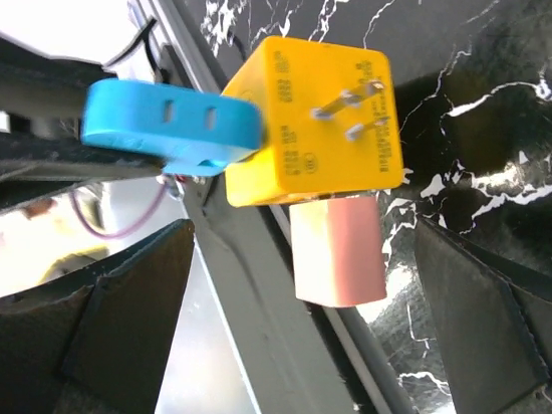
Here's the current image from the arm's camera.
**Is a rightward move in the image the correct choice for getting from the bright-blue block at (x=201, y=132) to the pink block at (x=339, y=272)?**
yes

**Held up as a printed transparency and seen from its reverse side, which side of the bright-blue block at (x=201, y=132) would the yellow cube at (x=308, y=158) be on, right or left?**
left

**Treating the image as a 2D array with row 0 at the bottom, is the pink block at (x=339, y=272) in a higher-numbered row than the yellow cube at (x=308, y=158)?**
no

